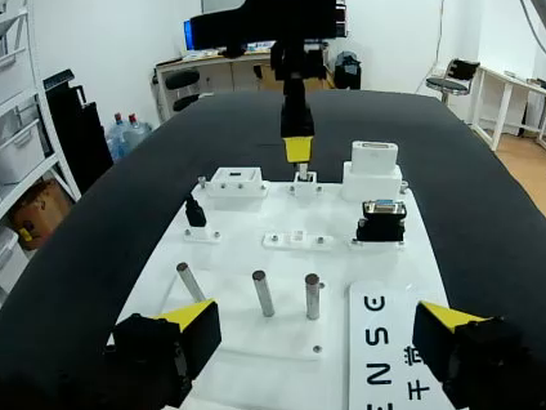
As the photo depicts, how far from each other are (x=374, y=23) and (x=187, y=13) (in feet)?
7.037

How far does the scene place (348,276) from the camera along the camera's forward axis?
19.6 cm

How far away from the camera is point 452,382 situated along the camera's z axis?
56mm

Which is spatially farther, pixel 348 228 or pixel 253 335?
pixel 348 228

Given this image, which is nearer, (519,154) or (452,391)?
(452,391)

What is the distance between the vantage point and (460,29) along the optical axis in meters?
1.909

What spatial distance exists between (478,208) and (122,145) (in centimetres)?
206.9

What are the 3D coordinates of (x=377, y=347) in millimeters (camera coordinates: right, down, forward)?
(62, 90, 143)

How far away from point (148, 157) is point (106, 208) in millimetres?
145

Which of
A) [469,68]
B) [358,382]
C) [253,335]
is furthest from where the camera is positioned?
[469,68]

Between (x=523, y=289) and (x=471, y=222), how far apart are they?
97mm

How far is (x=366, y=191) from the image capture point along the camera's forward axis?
10.27 inches

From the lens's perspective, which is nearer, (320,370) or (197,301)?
(320,370)

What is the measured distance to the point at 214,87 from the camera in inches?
119.08

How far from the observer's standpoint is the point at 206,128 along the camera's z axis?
0.522m

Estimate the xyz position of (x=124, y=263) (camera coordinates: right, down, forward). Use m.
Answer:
(-0.150, 0.057, 0.238)

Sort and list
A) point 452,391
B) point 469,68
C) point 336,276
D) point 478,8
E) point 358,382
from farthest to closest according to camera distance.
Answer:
point 478,8 → point 469,68 → point 336,276 → point 358,382 → point 452,391

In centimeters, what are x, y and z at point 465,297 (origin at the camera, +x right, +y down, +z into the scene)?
(14.6, 7.3, 16.2)

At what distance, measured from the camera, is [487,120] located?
2.154 metres

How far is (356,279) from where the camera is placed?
7.62 inches

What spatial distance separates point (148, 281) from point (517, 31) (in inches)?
126.40

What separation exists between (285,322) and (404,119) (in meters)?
0.487

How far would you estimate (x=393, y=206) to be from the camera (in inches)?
7.50
